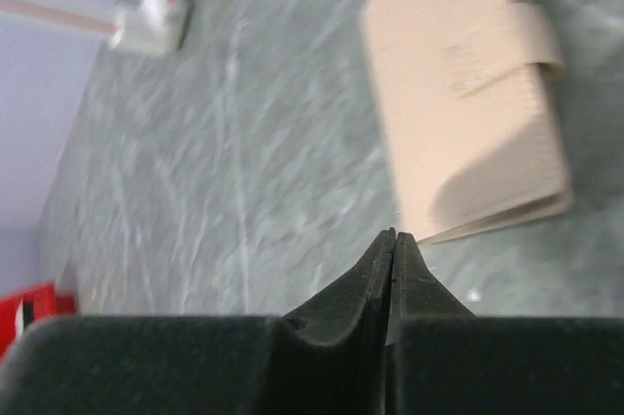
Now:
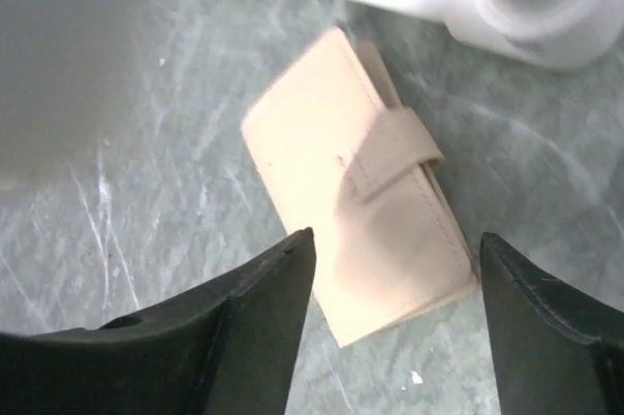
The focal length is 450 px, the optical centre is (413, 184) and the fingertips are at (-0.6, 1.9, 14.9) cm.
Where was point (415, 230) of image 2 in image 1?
[512, 131]
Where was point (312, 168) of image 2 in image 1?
[420, 58]
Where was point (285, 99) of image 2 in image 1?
out of view
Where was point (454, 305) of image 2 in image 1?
[531, 228]
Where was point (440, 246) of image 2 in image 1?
[536, 153]
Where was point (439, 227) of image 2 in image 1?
[539, 134]
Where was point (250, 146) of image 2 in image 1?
[366, 31]
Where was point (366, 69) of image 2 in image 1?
out of view
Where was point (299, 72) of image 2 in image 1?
out of view
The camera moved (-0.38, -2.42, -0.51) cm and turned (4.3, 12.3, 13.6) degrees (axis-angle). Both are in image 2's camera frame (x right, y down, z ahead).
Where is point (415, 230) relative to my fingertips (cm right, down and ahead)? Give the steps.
Same point in image 1: (512, 131)
Lens distortion: small
With the camera's turn undone = (512, 131) rotated by (-4.3, -12.3, -13.6) degrees = (404, 156)
Shift in y = 156 − 230 = -74 px
Pixels from centre = 156 − 184 = -28 px
Depth = (focal length × move down − pixels from centre × move ahead) ÷ shift = (450 × (-2.42) − (-28) × (-0.51)) ÷ (-74) = (-1089 − 14.28) ÷ (-74) = -1103.28 ÷ (-74) = 14.9 cm
Right of the camera = (x − centre x) × depth ÷ focal length = (415 − 413) × 14.9 ÷ 450 = 0.1 cm
Down from the camera = (y − centre y) × depth ÷ focal length = (230 − 184) × 14.9 ÷ 450 = 1.5 cm
From the fingertips = (right, down, depth) − fingertips = (0.1, 1.5, 14.9) − (-0.6, 1.9, 14.9) = (0.7, -0.4, 0.0) cm
Between the fingers? yes
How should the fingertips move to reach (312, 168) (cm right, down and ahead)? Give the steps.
Same point in image 1: (420, 58)
Lens distortion: small
With the camera's turn undone = (420, 58) rotated by (-4.3, -12.3, -13.6) degrees = (297, 104)
Shift in y = 104 − 168 = -64 px
Pixels from centre = 104 − 184 = -80 px
Depth = (focal length × move down − pixels from centre × move ahead) ÷ shift = (450 × (-2.42) − (-80) × (-0.51)) ÷ (-64) = (-1089 − 40.8) ÷ (-64) = -1129.8 ÷ (-64) = 17.7 cm
Right of the camera = (x − centre x) × depth ÷ focal length = (312 − 413) × 17.7 ÷ 450 = -4.0 cm
Down from the camera = (y − centre y) × depth ÷ focal length = (168 − 184) × 17.7 ÷ 450 = -0.6 cm
From the fingertips = (right, down, depth) − fingertips = (-4.0, -0.6, 17.7) − (-0.6, 1.9, 14.9) = (-3.4, -2.5, 2.8) cm
Between the fingers? no
